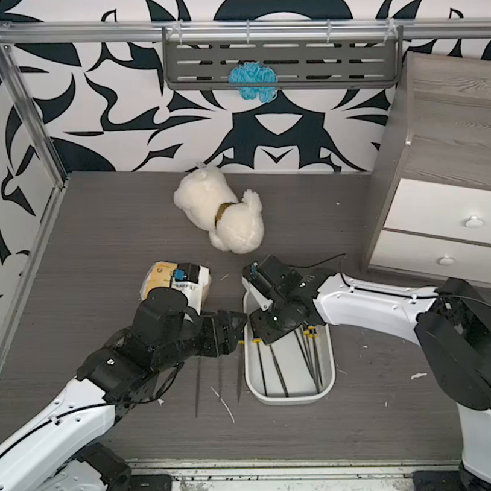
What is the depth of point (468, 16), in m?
0.949
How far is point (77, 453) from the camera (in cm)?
52.2
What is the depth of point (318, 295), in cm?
66.2
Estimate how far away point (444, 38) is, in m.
0.980
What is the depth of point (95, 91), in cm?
107.0
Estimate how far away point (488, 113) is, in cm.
91.0
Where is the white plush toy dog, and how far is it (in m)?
(235, 225), 1.017 m
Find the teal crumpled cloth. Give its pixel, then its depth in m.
(257, 72), 0.920 m
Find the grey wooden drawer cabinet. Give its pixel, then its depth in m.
(479, 162), 0.811 m
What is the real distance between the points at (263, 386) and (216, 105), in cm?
64.9
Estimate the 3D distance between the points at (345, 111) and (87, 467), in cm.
90.4
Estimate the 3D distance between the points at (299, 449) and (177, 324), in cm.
37.7
